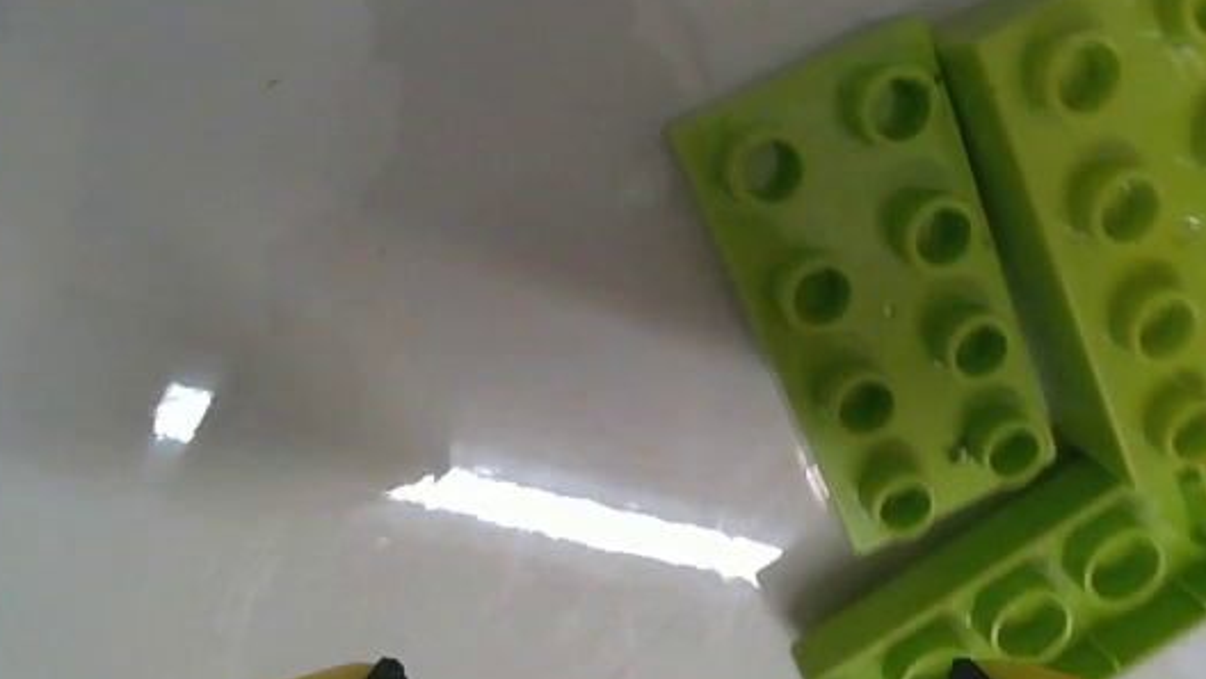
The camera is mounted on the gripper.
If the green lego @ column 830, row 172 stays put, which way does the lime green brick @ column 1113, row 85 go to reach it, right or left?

left

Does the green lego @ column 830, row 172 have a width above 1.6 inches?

no

